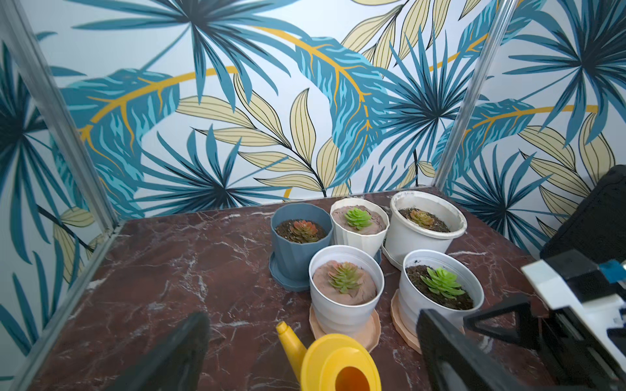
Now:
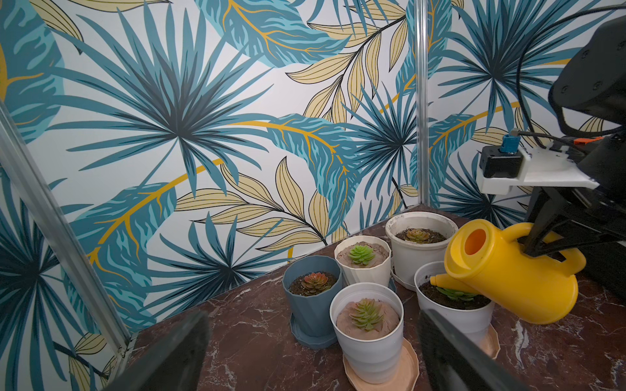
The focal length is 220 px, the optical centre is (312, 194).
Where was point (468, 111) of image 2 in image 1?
[530, 101]
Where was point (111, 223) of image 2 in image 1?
[106, 103]
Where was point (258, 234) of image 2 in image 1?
[259, 164]
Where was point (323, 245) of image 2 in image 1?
[321, 196]
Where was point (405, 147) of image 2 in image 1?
[441, 120]
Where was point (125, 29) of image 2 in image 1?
out of view
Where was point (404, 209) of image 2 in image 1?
[414, 186]
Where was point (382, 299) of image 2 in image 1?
[365, 268]
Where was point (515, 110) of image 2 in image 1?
[588, 115]
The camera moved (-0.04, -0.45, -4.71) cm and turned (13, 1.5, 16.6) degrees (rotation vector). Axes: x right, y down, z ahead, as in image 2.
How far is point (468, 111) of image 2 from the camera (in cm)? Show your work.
In image 1: (530, 101)
Lens distortion: small
Corrected for the turn = (530, 101) rotated by (-13, -1.5, -16.6) degrees = (476, 107)
Shift in x = 476 - 468 = 8 px, too small to triangulate
Depth ~ 78.8 cm
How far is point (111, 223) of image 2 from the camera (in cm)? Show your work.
In image 1: (106, 103)
Lens distortion: small
Corrected for the turn = (106, 103) rotated by (-13, -1.5, -16.6) degrees = (92, 216)
Shift in x = 92 - 111 = -19 px
Pixels from centre = 92 - 312 = -220 px
Depth = (focal length * move right - pixels from centre * move ahead) / shift = (220 * (-0.04) - (-220) * (-4.71)) / (-19) = (-8.8 - 1036.2) / (-19) = -1045 / (-19) = 55.0 cm
